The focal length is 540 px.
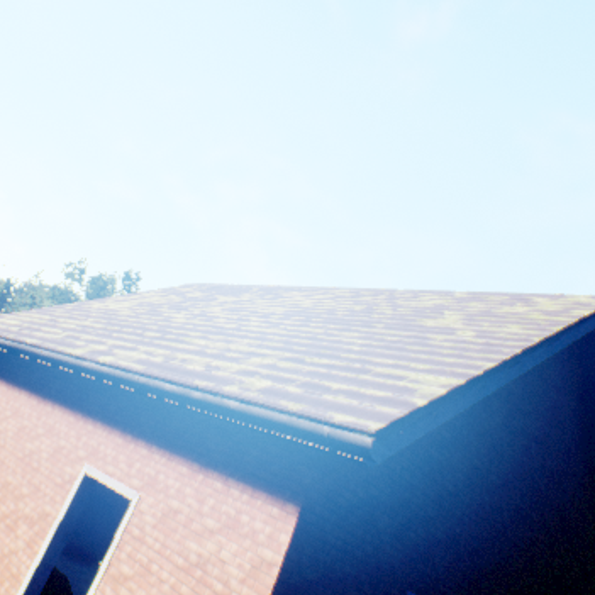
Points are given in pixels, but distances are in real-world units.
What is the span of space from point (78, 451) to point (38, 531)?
0.97m

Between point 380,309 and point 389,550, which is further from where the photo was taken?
point 380,309

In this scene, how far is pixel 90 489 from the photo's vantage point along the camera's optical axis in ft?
21.8

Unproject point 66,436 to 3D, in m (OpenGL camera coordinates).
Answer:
(-3.13, -1.86, -7.18)

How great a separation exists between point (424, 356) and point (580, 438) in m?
5.28

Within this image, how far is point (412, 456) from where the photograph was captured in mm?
6048

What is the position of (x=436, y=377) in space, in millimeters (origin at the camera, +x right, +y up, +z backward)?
(1338, -768, -5701)

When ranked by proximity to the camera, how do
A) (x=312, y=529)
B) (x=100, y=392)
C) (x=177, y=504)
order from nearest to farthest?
(x=312, y=529) < (x=177, y=504) < (x=100, y=392)

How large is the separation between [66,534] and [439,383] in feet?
15.2

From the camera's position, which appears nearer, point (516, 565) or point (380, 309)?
point (516, 565)

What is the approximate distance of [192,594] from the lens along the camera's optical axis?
485 cm

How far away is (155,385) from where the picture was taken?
595cm

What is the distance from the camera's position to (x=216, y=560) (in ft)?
16.1

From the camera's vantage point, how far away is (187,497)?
545cm

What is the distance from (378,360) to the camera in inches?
254

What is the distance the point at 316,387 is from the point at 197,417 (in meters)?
1.39

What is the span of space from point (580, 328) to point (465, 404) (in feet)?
12.1

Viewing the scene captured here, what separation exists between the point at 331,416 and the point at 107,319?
736 centimetres

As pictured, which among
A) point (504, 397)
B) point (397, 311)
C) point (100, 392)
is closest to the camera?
point (100, 392)

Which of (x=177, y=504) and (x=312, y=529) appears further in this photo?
(x=177, y=504)

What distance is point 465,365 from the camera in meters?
6.07

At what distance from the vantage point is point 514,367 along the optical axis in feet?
21.9

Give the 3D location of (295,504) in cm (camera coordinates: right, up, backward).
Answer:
(-5, -171, -475)
